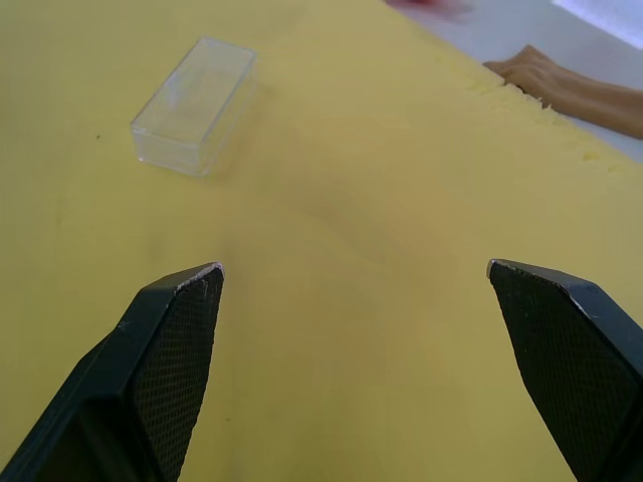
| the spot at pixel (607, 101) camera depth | 36cm |
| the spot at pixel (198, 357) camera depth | 8cm |
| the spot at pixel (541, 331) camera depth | 8cm |
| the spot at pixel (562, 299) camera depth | 7cm |
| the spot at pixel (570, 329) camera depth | 7cm |
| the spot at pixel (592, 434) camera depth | 7cm |
